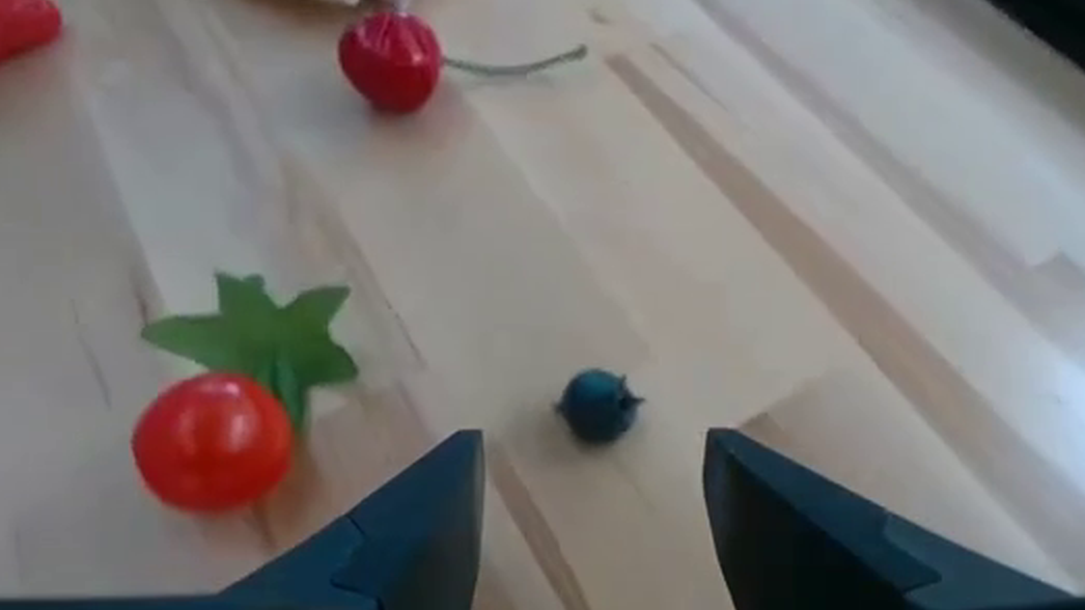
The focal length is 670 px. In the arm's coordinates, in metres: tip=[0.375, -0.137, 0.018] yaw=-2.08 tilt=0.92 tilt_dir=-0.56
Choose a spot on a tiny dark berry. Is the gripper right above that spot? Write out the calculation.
Tiny dark berry: pixel (598, 405)
Going straight down, the gripper lands at: (588, 509)
Offset right in the image: about 0.003 m
Offset up in the image: about 0.020 m
Image right, in the arm's axes = (cos(yaw), sin(yaw)) = (cos(-2.08), sin(-2.08)) = (-0.487, -0.873)
Image up, in the arm's axes = (-sin(yaw), cos(yaw)) = (0.873, -0.487)
Move = offset right * image right + offset up * image up = 0.003 * (-0.487, -0.873) + 0.020 * (0.873, -0.487) = (0.016, -0.012) m
Goal = tip + move = (0.375, -0.137) + (0.016, -0.012) = (0.391, -0.149) m
Distance to move = sqrt(0.016^2 + (-0.012)^2) = 0.02000 m
Lined up (within 0.02 m)? 0.02000 >= 0.02, so no
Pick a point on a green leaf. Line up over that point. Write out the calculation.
Green leaf: pixel (258, 337)
Going straight down, the gripper lands at: (588, 509)
Offset right in the image: about -0.068 m
Offset up in the image: about 0.032 m
Image right, in the arm's axes = (cos(yaw), sin(yaw)) = (cos(-2.08), sin(-2.08)) = (-0.487, -0.873)
Image up, in the arm's axes = (-sin(yaw), cos(yaw)) = (0.873, -0.487)
Move = offset right * image right + offset up * image up = -0.068 * (-0.487, -0.873) + 0.032 * (0.873, -0.487) = (0.061, 0.044) m
Goal = tip + move = (0.375, -0.137) + (0.061, 0.044) = (0.436, -0.093) m
Distance to move = sqrt(0.061^2 + 0.044^2) = 0.075 m
Already lined up (within 0.02 m)? 0.075 >= 0.02, so no
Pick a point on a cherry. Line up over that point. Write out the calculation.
Cherry: pixel (391, 61)
Going straight down, the gripper lands at: (588, 509)
Offset right in the image: about -0.048 m
Offset up in the image: about 0.107 m
Image right, in the arm's axes = (cos(yaw), sin(yaw)) = (cos(-2.08), sin(-2.08)) = (-0.487, -0.873)
Image up, in the arm's axes = (-sin(yaw), cos(yaw)) = (0.873, -0.487)
Move = offset right * image right + offset up * image up = -0.048 * (-0.487, -0.873) + 0.107 * (0.873, -0.487) = (0.117, -0.010) m
Goal = tip + move = (0.375, -0.137) + (0.117, -0.010) = (0.492, -0.147) m
Distance to move = sqrt(0.117^2 + (-0.010)^2) = 0.117 m
Already lined up (within 0.02 m)? 0.117 >= 0.02, so no
